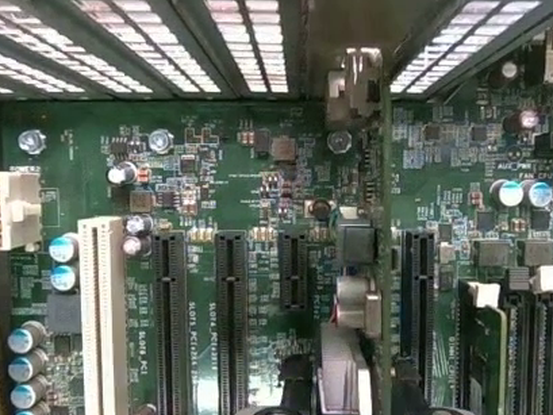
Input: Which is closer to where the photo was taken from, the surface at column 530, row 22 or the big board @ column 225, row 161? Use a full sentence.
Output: Of the two, the surface at column 530, row 22 and the big board @ column 225, row 161, the one nearest the camera is the surface at column 530, row 22.
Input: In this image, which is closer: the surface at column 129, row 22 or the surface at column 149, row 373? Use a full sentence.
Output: Of the surface at column 129, row 22 and the surface at column 149, row 373, the lower depth value goes to the surface at column 129, row 22.
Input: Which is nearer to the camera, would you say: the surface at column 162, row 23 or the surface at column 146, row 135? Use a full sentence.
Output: Of the surface at column 162, row 23 and the surface at column 146, row 135, the camera is closer to the surface at column 162, row 23.
